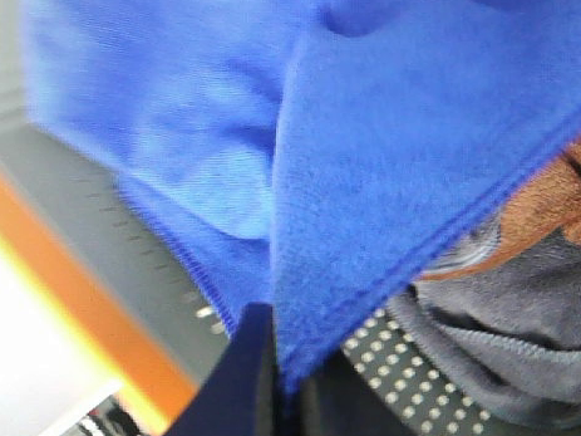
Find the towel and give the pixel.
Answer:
(382,165)

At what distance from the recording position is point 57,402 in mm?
253

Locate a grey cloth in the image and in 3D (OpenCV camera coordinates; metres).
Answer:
(543, 327), at (0.112, 0.048, 0.280)

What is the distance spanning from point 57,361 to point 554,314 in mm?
214

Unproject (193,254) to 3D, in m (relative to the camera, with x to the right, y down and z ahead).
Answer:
(-0.047, 0.018, 0.301)

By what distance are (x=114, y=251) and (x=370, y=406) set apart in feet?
0.764

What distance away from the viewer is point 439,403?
0.319 meters

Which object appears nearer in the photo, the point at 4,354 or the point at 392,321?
the point at 4,354

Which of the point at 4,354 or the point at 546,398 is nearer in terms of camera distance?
the point at 4,354

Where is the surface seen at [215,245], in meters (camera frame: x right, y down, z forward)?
(-0.036, 0.013, 0.297)

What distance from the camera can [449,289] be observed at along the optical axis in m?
0.308

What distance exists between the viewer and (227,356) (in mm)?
96

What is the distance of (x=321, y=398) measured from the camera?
0.084m

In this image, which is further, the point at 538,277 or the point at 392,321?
the point at 392,321

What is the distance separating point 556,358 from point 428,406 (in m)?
0.069

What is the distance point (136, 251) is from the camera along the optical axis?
0.985ft

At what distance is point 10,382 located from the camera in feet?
0.818

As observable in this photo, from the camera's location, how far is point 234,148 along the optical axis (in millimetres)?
287
